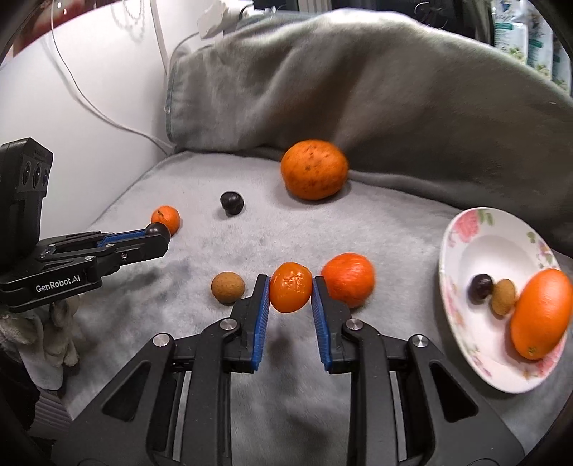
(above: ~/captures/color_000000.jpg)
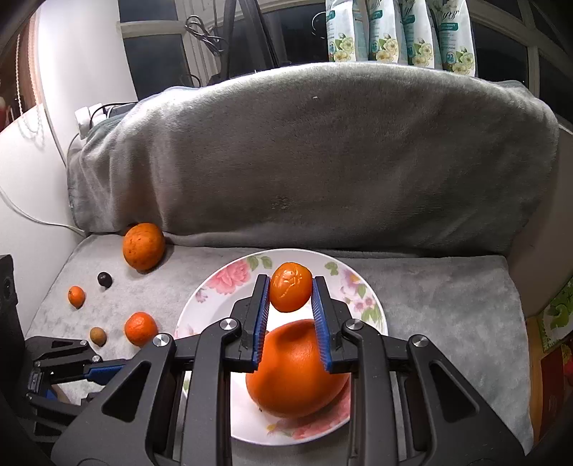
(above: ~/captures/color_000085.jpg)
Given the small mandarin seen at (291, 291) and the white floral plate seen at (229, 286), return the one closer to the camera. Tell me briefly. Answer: the small mandarin
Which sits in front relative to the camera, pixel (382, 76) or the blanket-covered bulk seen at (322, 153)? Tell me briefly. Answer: pixel (382, 76)
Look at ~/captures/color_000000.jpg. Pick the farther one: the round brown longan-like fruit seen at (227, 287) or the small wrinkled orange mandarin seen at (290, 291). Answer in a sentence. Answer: The round brown longan-like fruit is more distant.
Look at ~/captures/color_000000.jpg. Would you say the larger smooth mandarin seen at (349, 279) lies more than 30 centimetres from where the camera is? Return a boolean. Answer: false
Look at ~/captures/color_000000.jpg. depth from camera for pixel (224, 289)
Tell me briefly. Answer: Around 15.7 centimetres.
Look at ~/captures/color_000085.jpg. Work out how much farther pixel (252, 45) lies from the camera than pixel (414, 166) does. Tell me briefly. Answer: 80.6 centimetres behind.
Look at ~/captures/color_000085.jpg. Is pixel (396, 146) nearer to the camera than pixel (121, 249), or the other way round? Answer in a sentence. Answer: Pixel (396, 146) sits closer.
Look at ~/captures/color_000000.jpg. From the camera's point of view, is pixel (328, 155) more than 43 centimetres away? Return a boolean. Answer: false
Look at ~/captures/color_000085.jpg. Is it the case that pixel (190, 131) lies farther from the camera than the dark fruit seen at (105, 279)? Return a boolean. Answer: false
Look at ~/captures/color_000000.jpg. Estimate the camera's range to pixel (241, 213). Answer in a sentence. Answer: It's about 24.0 centimetres away.
